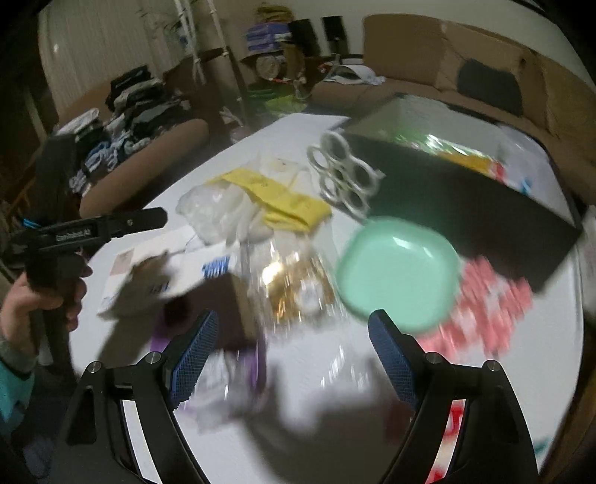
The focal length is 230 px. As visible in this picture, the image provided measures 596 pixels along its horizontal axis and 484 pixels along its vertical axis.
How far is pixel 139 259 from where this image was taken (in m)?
0.304

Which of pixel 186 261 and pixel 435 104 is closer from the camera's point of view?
pixel 186 261

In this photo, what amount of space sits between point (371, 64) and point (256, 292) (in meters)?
1.631

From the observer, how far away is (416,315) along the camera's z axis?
196 mm

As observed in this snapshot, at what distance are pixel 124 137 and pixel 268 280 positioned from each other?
1.074m

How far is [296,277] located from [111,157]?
102.1 centimetres

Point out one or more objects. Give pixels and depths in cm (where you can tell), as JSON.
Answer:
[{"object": "white printed box", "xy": [175, 268], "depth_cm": 27.7}, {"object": "dark brown block", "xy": [220, 309]}]

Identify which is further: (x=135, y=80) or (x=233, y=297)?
(x=135, y=80)

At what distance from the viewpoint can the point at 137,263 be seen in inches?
11.82

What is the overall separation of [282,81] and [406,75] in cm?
78.7

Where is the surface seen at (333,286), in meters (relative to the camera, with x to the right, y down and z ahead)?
(0.043, 0.043, 0.238)

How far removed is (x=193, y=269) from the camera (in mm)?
269

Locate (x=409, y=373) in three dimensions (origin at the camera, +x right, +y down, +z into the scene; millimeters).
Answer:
(42, 46, 66)

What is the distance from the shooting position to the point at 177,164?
2.853 feet

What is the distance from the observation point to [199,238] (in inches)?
11.98

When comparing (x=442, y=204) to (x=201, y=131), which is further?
(x=201, y=131)

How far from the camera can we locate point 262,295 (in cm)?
25.0

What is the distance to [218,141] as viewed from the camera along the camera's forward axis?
990 millimetres
